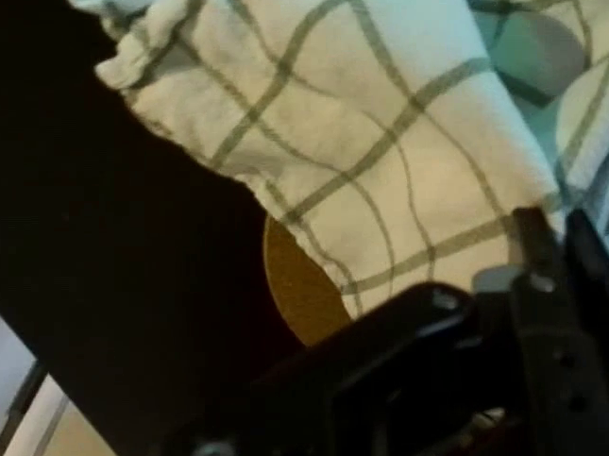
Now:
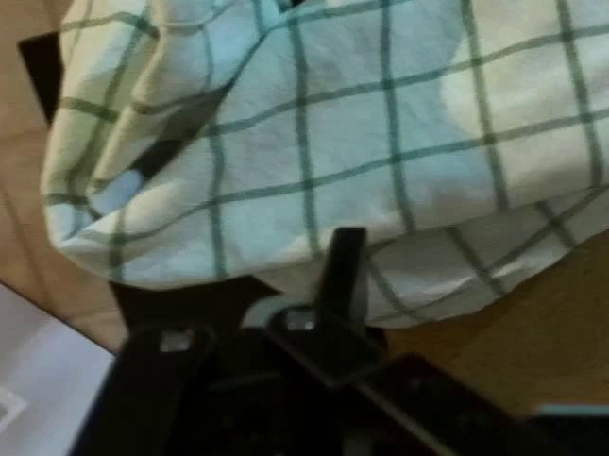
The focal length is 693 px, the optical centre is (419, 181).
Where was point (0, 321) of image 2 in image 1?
out of view
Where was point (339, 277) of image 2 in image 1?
on the gripper
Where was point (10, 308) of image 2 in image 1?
out of view
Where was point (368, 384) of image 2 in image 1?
on the gripper
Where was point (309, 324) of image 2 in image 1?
on the gripper
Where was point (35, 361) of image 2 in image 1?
out of view
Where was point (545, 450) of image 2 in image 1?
on the gripper
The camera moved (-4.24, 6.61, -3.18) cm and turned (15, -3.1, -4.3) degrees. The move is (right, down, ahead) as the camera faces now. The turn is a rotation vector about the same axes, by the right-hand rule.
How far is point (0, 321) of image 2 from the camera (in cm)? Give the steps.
Match in image 1: out of view, so can't triangulate
Depth by eye: about 105.7 cm
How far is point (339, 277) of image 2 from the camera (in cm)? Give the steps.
Match in image 1: it moves with the camera, so can't triangulate
Depth by eye: about 13.3 cm
